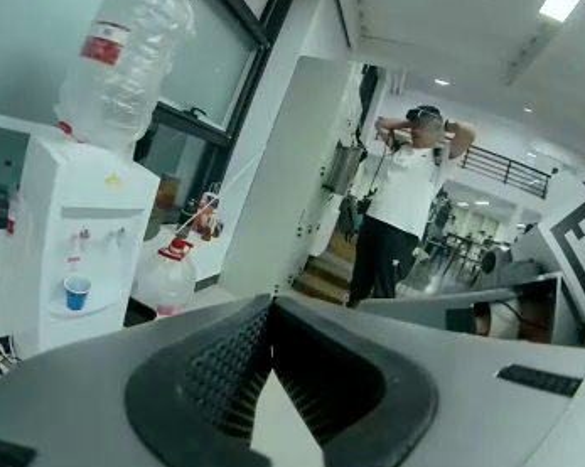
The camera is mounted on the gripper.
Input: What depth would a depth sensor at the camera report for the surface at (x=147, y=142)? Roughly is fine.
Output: 1.4 meters
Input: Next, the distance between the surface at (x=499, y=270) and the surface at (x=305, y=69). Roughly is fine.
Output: 1.9 meters
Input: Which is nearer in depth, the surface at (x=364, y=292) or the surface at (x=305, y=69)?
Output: The surface at (x=305, y=69)
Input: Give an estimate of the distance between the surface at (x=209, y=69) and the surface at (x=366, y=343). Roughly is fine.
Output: 1.8 meters
